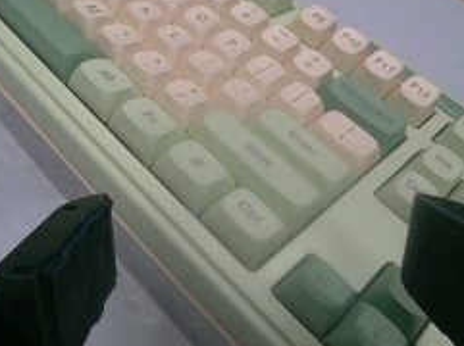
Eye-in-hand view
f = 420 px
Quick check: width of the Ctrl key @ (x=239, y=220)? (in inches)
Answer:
A grasp on the Ctrl key @ (x=239, y=220) requires a jaw opening of about 0.9 in.
